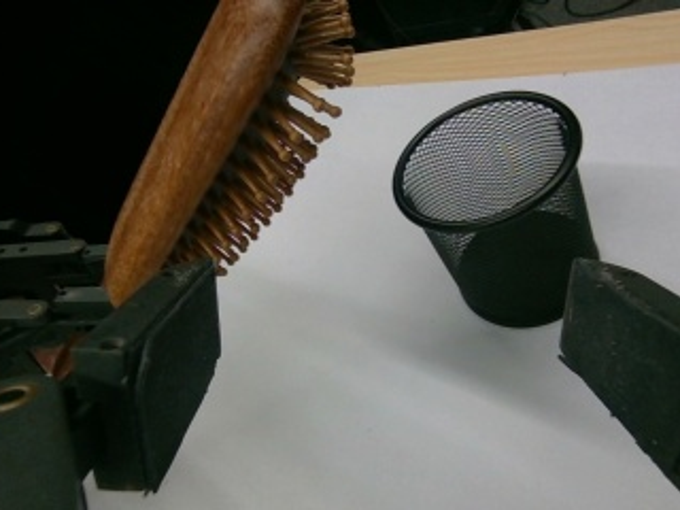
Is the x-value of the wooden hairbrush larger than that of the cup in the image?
no
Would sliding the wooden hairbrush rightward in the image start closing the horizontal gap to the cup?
yes
